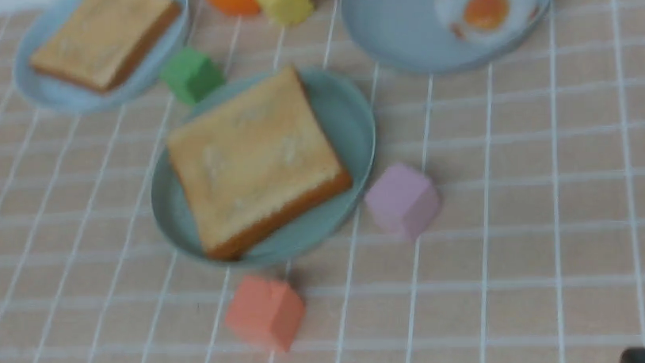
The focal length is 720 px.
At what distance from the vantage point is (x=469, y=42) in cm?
57.9

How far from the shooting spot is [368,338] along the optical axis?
0.469 metres

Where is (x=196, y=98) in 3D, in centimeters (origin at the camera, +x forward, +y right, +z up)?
(63.9, -10.7, 7.1)

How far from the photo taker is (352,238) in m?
0.519

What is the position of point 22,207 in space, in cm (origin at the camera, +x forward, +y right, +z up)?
(66.3, -26.3, -2.4)

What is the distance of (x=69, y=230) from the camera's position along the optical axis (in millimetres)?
627

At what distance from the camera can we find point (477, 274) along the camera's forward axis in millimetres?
467

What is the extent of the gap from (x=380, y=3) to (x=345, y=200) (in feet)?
0.668

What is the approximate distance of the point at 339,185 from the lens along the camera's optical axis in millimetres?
520

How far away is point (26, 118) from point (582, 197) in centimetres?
53.5

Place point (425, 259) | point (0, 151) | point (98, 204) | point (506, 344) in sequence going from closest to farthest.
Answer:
1. point (506, 344)
2. point (425, 259)
3. point (98, 204)
4. point (0, 151)

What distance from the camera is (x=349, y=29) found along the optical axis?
2.014 feet

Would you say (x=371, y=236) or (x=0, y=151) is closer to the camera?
(x=371, y=236)

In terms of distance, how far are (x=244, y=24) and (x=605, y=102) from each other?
0.349 meters

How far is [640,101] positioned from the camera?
1.632ft

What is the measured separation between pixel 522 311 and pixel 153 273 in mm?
285

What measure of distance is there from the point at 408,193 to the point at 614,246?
137 millimetres

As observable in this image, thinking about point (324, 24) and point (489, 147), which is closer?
point (489, 147)

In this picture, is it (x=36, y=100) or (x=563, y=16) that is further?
(x=36, y=100)

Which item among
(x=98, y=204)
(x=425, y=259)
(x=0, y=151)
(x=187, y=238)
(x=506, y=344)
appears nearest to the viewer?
(x=506, y=344)

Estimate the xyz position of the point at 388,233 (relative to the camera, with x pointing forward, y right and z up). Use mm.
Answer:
(511, 47, -37)

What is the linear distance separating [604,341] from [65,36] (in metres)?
0.581

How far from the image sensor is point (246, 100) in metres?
0.565
